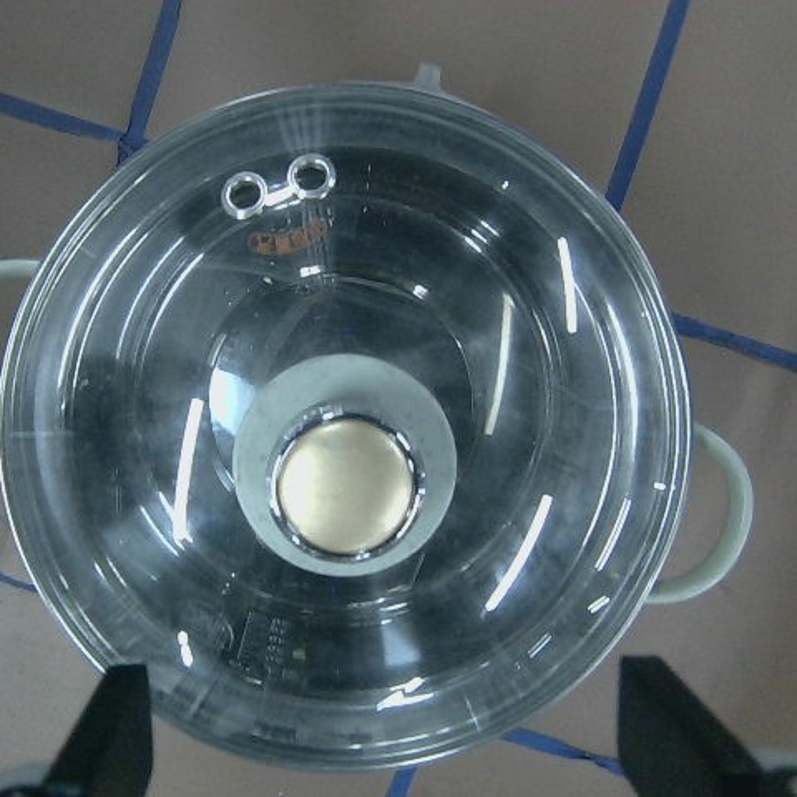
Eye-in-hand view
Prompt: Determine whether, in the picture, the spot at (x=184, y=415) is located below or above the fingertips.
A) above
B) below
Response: A)

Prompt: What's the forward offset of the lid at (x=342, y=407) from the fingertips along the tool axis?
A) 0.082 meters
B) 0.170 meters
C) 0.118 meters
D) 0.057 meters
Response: D)

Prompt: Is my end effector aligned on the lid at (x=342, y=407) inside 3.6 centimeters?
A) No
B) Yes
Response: A)

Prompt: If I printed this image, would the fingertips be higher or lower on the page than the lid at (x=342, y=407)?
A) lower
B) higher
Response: A)

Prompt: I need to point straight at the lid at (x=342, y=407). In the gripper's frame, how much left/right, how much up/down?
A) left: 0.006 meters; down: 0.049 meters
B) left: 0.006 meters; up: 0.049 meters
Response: B)

